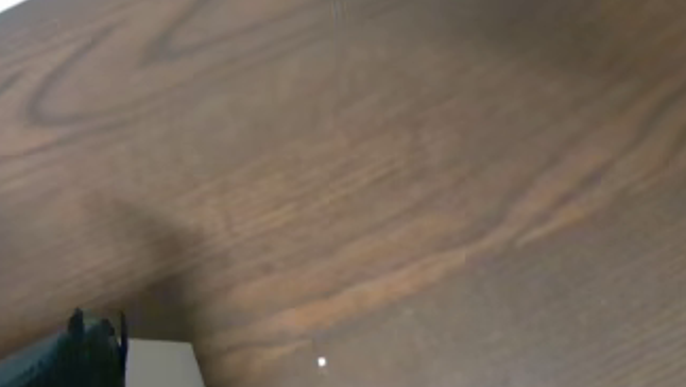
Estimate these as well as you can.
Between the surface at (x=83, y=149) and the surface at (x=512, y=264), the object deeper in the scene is the surface at (x=83, y=149).
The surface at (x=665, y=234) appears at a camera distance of 0.381 m.
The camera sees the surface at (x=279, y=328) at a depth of 0.451 m.
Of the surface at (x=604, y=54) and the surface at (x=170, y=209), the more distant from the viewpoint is the surface at (x=170, y=209).
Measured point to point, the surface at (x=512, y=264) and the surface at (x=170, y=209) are 0.237 m apart.
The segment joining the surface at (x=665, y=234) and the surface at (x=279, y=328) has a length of 0.242 m.
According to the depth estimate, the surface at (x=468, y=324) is 0.410 m from the camera.
